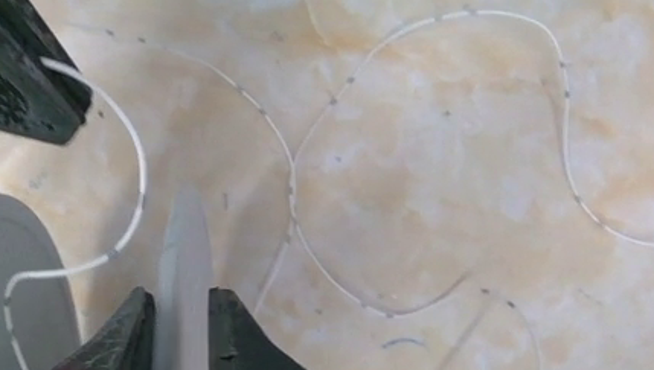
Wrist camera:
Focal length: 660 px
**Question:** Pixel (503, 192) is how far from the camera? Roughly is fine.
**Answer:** 32 cm

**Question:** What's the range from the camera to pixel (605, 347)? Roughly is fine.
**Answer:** 32 cm

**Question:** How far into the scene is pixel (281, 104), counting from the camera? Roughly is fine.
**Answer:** 32 cm

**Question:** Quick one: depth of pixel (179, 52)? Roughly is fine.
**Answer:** 31 cm

